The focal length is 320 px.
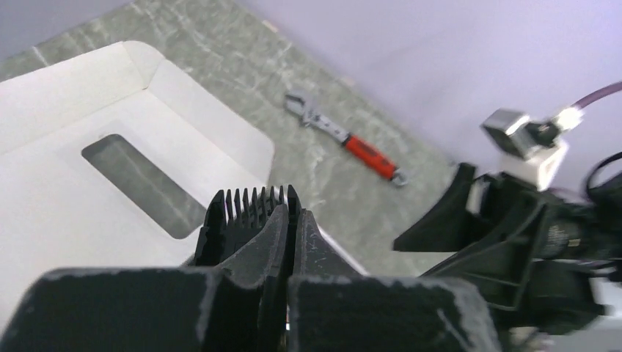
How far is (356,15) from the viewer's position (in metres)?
0.567

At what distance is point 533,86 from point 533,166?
348 millimetres

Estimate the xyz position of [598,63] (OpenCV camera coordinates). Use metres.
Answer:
(0.430, -0.171, 0.469)

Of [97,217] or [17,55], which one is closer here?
[97,217]

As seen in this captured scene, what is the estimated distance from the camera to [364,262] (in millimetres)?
457

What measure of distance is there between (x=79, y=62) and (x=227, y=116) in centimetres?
17.2

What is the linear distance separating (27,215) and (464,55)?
62.8cm

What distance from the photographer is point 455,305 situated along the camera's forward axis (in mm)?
32

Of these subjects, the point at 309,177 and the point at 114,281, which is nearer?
the point at 114,281

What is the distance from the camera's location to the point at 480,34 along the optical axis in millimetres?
506

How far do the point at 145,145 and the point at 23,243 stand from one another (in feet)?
0.465

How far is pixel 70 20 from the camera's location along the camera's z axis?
0.424 meters

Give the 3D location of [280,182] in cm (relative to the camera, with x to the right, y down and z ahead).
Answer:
(-4.3, 0.6, 46.0)

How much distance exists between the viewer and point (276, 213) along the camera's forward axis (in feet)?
0.432

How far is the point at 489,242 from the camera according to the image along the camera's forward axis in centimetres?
25.8

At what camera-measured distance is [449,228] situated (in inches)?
13.25

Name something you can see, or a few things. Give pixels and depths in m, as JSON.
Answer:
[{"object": "lid", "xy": [73, 110], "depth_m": 0.345}, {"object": "red-handled adjustable wrench", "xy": [348, 139], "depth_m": 0.538}, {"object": "black comb attachment", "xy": [238, 220], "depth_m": 0.161}]
